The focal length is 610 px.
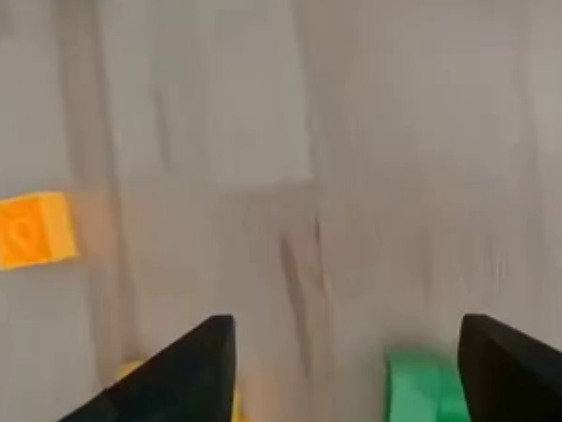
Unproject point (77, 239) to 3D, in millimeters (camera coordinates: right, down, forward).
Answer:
(-100, 14, 302)

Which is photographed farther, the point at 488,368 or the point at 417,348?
the point at 417,348

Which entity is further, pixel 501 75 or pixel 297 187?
pixel 297 187

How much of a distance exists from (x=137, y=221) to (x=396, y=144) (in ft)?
0.417

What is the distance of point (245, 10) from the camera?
27.4 centimetres

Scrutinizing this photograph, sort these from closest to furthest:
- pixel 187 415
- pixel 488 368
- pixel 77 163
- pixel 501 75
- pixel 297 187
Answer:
1. pixel 187 415
2. pixel 488 368
3. pixel 501 75
4. pixel 297 187
5. pixel 77 163

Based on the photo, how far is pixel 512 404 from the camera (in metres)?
0.091

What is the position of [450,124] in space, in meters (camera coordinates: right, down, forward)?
(0.072, -0.036, 0.256)

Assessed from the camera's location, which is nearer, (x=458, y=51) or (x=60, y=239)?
(x=458, y=51)

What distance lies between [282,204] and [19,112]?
0.141m

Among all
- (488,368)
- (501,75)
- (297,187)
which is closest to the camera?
(488,368)

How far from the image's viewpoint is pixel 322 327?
27.4 centimetres

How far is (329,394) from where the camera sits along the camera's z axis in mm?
275

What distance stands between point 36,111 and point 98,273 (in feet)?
0.279

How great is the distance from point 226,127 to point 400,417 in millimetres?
146

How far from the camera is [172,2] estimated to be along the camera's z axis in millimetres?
283

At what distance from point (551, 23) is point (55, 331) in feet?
0.885

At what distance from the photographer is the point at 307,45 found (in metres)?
0.269

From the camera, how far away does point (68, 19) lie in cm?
29.6

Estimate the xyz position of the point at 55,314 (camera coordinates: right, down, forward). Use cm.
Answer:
(-11.4, 5.3, 30.9)

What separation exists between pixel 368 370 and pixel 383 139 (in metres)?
0.103

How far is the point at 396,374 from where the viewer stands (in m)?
0.237

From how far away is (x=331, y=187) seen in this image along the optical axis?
0.270 metres
